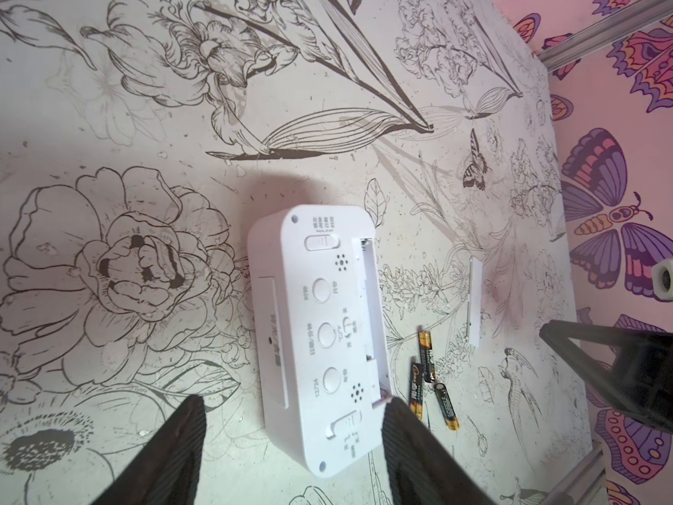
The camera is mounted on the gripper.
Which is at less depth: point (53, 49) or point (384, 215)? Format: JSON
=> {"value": "point (53, 49)"}
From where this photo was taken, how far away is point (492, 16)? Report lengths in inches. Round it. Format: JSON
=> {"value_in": 21}
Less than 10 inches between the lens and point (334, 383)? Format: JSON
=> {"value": true}
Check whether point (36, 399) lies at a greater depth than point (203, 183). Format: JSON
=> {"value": false}
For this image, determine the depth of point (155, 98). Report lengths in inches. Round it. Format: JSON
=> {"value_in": 6}
